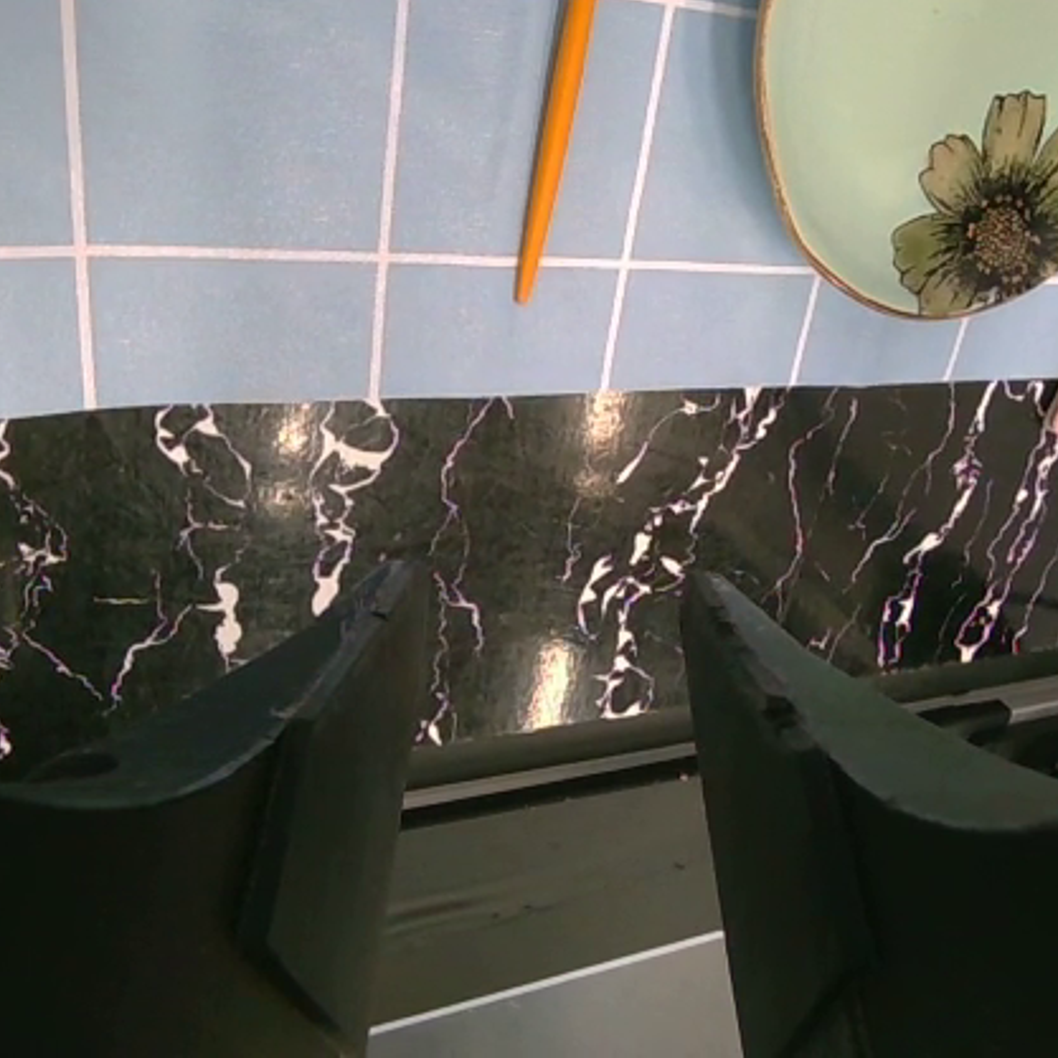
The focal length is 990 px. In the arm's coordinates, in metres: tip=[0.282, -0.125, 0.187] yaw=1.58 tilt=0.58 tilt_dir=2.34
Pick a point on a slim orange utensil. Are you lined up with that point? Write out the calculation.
Slim orange utensil: at (577, 19)
Spot straight below the gripper: (305, 271)
Offset right in the image ≈ 0.082 m
Offset up in the image ≈ 0.067 m
Image right, in the arm's axes = (cos(yaw), sin(yaw)) = (cos(1.58), sin(1.58)) = (-0.009, 1.000)
Image up, in the arm's axes = (-sin(yaw), cos(yaw)) = (-1.000, -0.009)
Move = offset right × image right + offset up × image up = 0.082 × (-0.009, 1.000) + 0.067 × (-1.000, -0.009) = (-0.068, 0.081) m
Target = tip + move = (0.282, -0.125) + (-0.068, 0.081) = (0.214, -0.044) m
Distance to move = √((-0.068)² + 0.081²) = 0.106 m
Lined up (within 0.02 m)? 0.106 ≥ 0.02, so no
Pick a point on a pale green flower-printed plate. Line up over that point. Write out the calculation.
Pale green flower-printed plate: at (988, 11)
Spot straight below the gripper: (305, 271)
Offset right in the image ≈ 0.237 m
Offset up in the image ≈ 0.069 m
Image right, in the arm's axes = (cos(yaw), sin(yaw)) = (cos(1.58), sin(1.58)) = (-0.009, 1.000)
Image up, in the arm's axes = (-sin(yaw), cos(yaw)) = (-1.000, -0.009)
Move = offset right × image right + offset up × image up = 0.237 × (-0.009, 1.000) + 0.069 × (-1.000, -0.009) = (-0.071, 0.236) m
Target = tip + move = (0.282, -0.125) + (-0.071, 0.236) = (0.211, 0.111) m
Distance to move = √((-0.071)² + 0.236²) = 0.246 m
Lined up already (within 0.02 m)? 0.246 ≥ 0.02, so no
